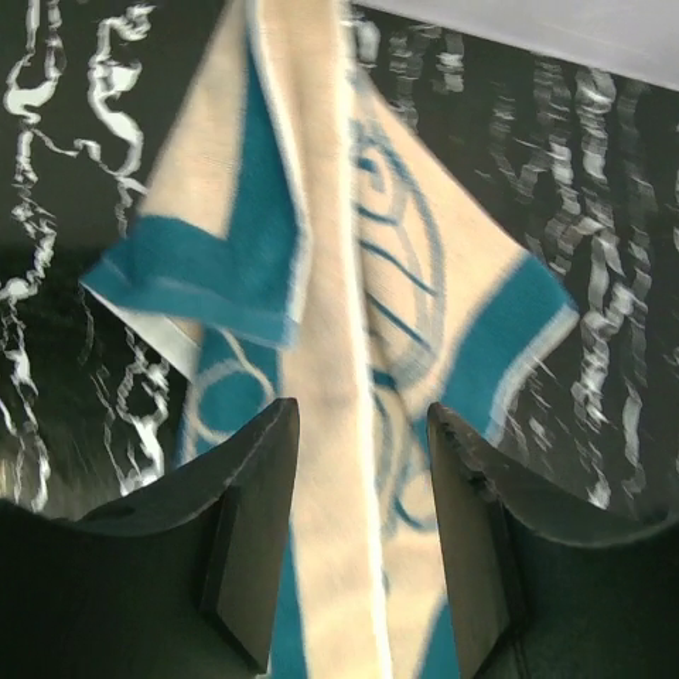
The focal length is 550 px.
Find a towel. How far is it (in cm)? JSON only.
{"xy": [303, 258], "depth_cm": 29.8}
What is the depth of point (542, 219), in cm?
41.0
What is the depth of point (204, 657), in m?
0.072
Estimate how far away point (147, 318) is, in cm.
29.5
